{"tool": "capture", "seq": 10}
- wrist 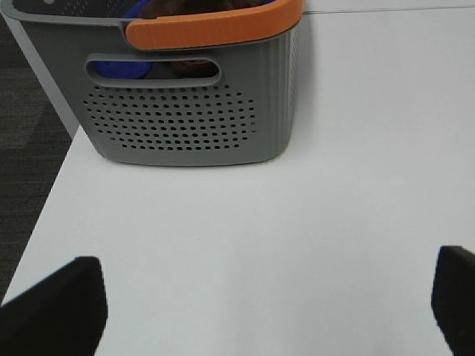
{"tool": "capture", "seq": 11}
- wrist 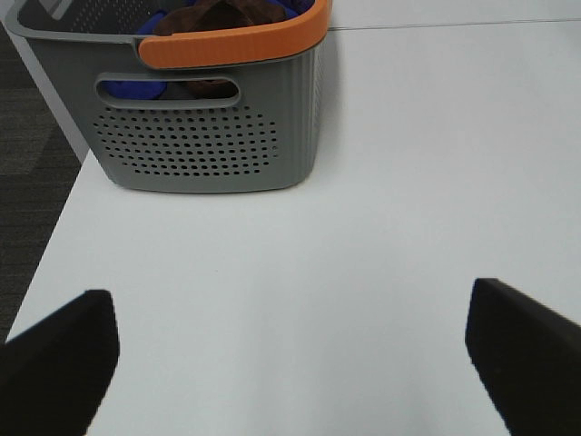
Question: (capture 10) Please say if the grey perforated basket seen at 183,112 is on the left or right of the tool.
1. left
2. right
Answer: 1. left

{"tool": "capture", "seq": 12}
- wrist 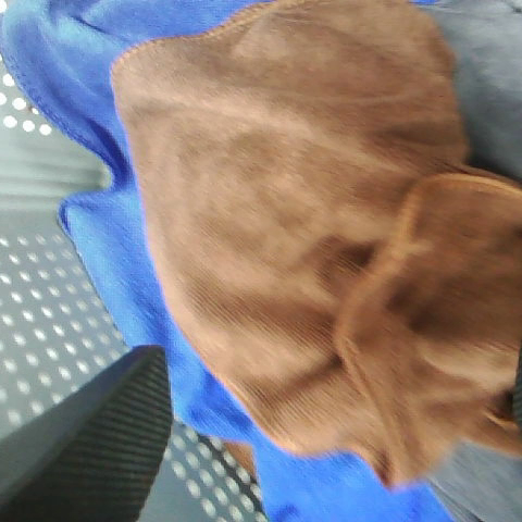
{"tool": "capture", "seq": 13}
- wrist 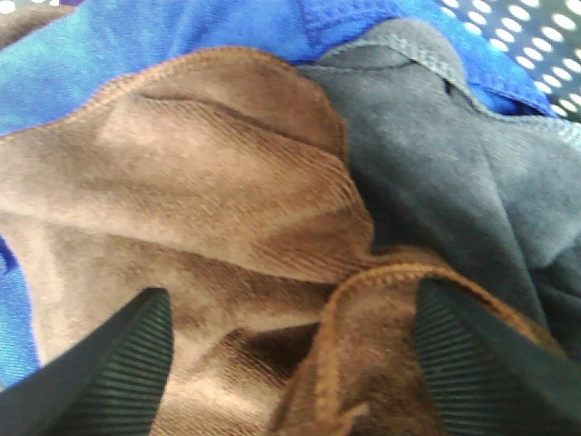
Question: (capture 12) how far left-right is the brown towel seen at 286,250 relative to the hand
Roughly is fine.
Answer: 2 cm left

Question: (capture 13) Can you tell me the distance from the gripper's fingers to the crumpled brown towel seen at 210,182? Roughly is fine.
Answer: 4 cm

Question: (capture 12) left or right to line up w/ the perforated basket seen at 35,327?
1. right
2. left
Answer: 2. left

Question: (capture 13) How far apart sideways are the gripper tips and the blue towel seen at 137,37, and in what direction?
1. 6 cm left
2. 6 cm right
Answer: 1. 6 cm left

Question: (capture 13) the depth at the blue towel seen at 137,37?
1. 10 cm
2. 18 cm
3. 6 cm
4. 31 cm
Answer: 2. 18 cm

